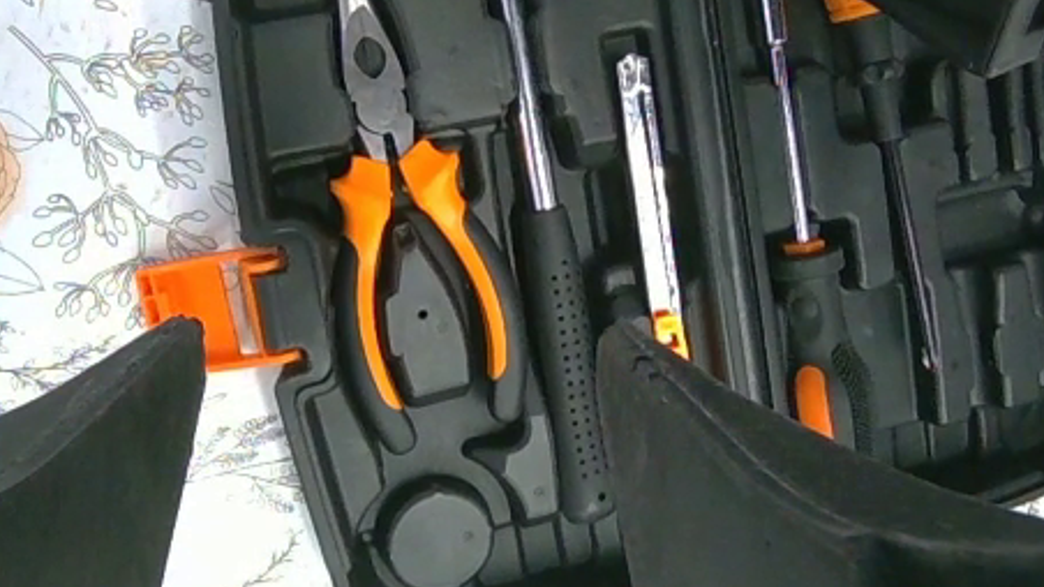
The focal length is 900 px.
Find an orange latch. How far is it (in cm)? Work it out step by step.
Location: (190, 285)
Edge pixels: (206, 254), (228, 367)
Size in pixels = sqrt((228 - 206)^2 + (367 - 254)^2) = 115 px
Real size: about 3.6 cm
Depth = focal length * real size / size in pixels = 900 * 3.6 / 115 = 28.2 cm
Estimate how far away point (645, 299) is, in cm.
28.9
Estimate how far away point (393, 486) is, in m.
0.292
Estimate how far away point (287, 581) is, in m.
0.301
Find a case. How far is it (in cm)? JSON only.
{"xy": [1022, 232], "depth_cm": 32.2}
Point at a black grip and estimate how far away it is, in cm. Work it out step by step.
Location: (548, 250)
Edge pixels: (541, 213), (593, 521)
Size in pixels = sqrt((593 - 541)^2 + (521 - 213)^2) = 312 px
Real size: about 10.3 cm
Depth = focal length * real size / size in pixels = 900 * 10.3 / 312 = 29.7 cm
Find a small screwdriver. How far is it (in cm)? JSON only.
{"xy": [832, 377], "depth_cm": 29.7}
